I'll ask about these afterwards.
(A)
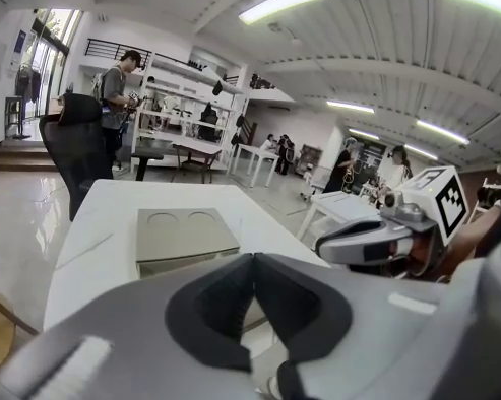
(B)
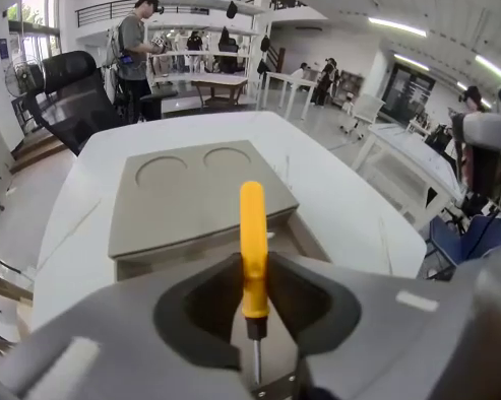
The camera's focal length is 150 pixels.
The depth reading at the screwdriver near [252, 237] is 109 mm.
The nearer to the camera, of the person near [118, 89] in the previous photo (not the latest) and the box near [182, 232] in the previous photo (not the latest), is the box.
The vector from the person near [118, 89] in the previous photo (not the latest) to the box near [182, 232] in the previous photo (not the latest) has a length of 1944 mm.
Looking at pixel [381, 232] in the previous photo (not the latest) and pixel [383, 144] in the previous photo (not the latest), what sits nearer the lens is pixel [381, 232] in the previous photo (not the latest).
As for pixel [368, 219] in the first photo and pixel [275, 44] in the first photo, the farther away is pixel [275, 44] in the first photo.
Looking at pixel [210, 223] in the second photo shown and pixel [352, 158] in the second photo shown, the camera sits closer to pixel [210, 223] in the second photo shown.
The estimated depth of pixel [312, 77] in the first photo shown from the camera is 2914 mm.
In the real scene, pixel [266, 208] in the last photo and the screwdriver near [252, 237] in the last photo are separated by 91 mm, point to point.
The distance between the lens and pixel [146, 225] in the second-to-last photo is 332 mm.
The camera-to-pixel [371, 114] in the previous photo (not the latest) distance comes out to 3607 mm.
